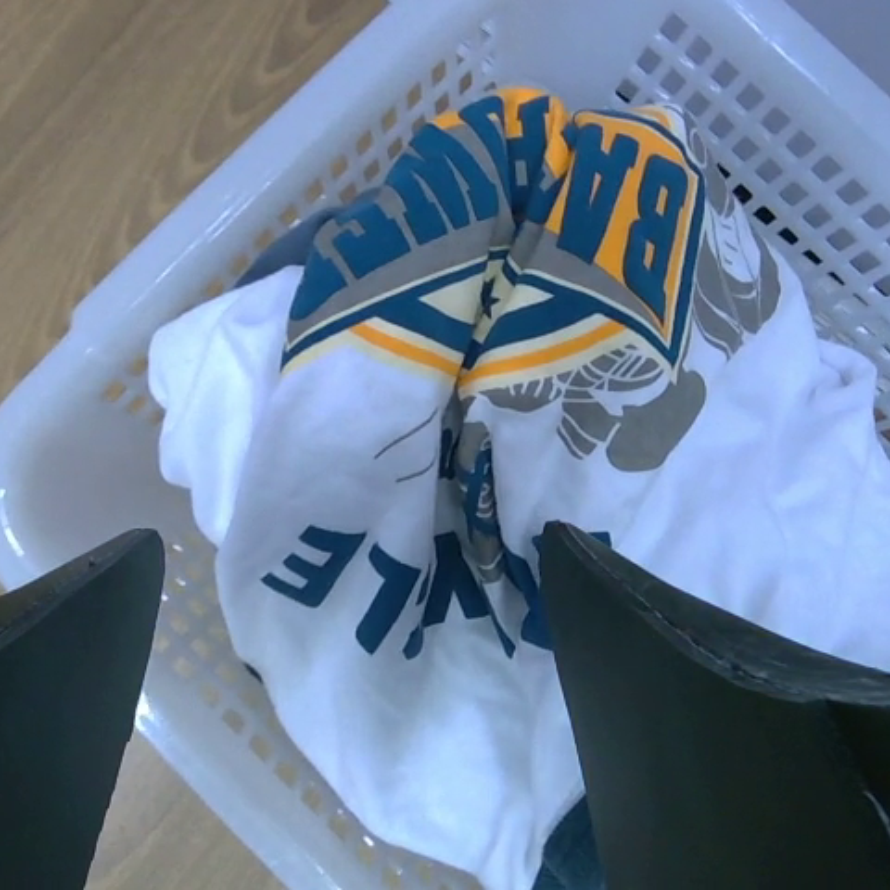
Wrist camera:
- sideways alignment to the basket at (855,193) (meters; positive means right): 0.151
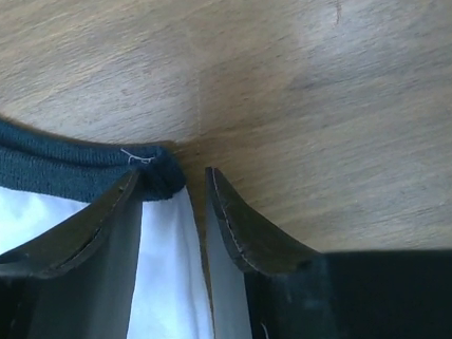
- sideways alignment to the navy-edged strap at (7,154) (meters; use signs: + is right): -0.066
